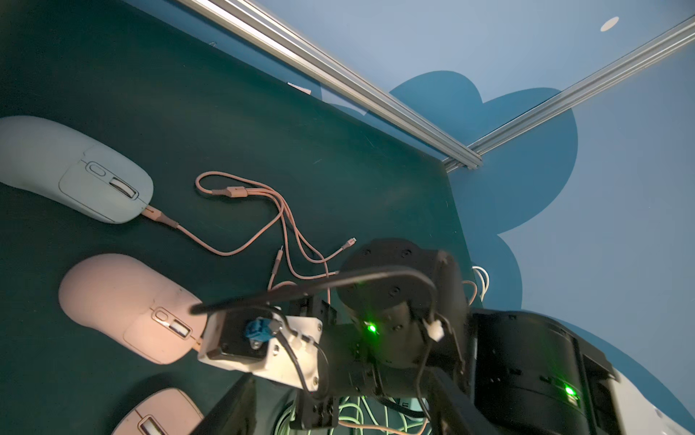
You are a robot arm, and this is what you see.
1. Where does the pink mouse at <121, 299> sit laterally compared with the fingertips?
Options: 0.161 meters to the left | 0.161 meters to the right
0.161 meters to the left
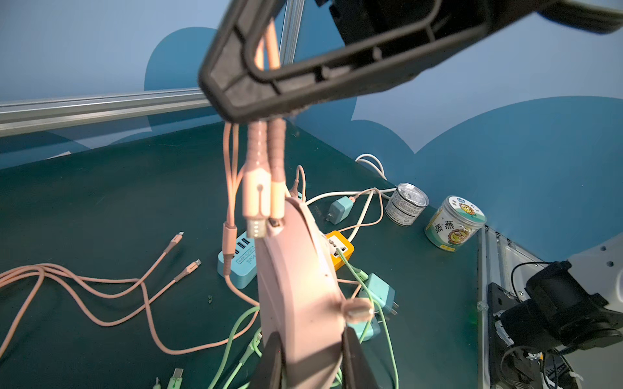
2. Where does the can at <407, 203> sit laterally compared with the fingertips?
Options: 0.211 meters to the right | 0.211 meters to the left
0.211 meters to the right
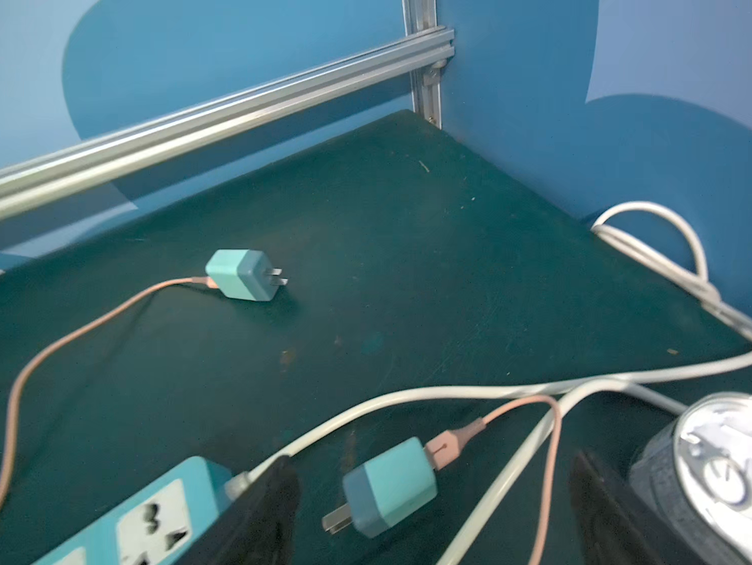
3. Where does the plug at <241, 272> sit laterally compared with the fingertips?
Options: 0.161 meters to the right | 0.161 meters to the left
0.161 meters to the left
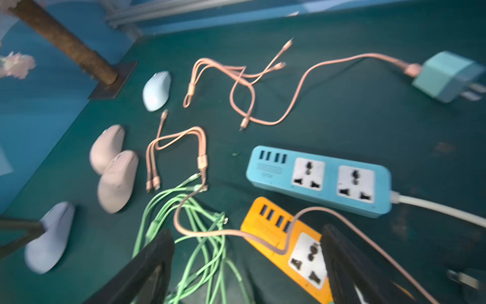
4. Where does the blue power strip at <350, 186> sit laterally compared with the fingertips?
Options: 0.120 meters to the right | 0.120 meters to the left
0.120 meters to the right
